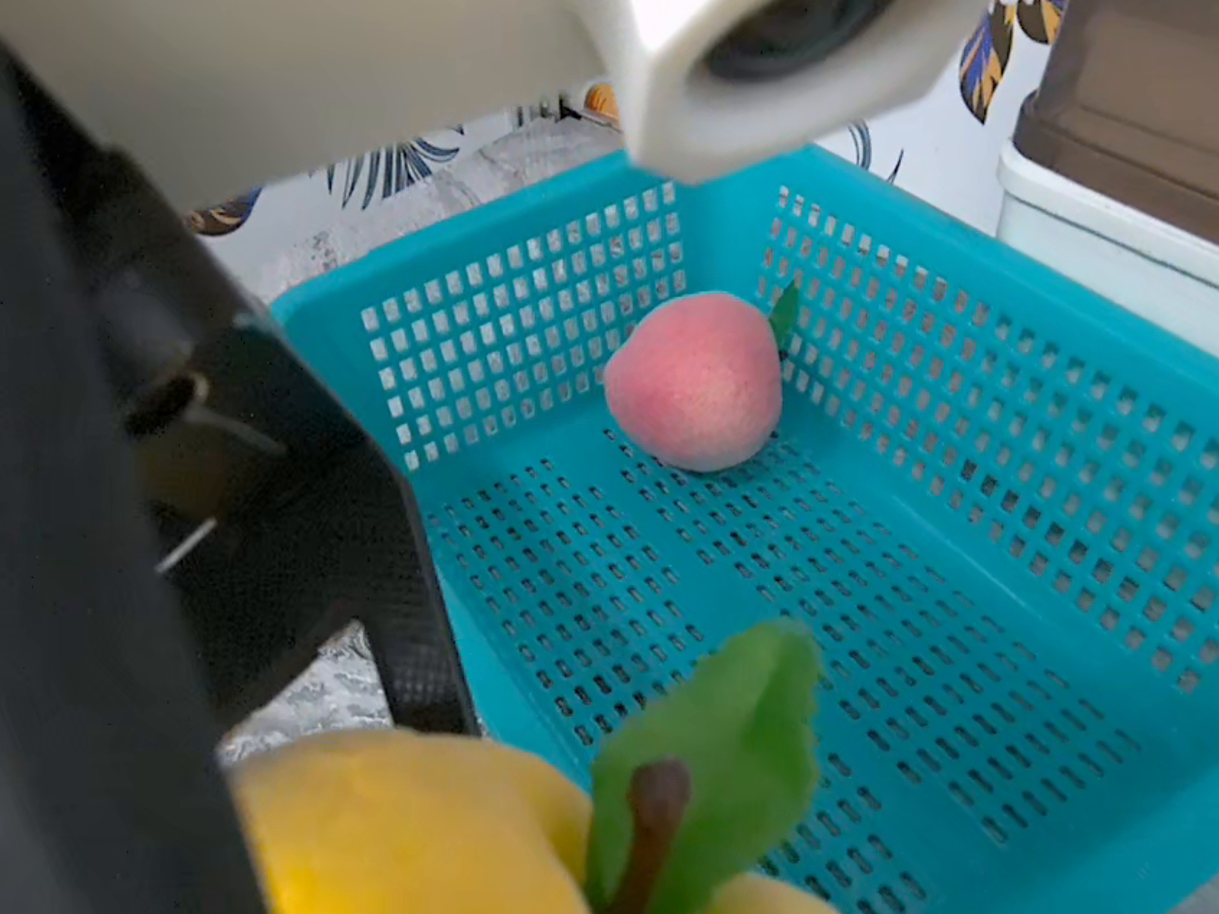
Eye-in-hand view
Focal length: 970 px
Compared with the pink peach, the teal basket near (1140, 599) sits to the right in the photo.
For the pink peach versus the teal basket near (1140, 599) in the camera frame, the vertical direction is up.
